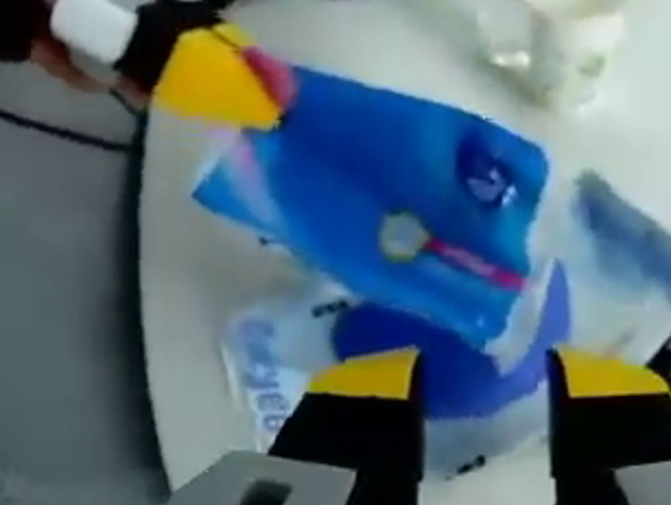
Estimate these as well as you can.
From where the picture was taken, point column 320, row 33 is about 39 centimetres away.
The camera is separated from point column 320, row 274 by 24 centimetres.
In camera coordinates, point column 429, row 84 has a depth of 31 centimetres.
In camera coordinates, point column 510, row 243 has a depth of 13 centimetres.
The estimated depth of point column 248, row 302 from the camera is 24 centimetres.
The camera's distance to point column 567, row 200 comes out to 23 centimetres.
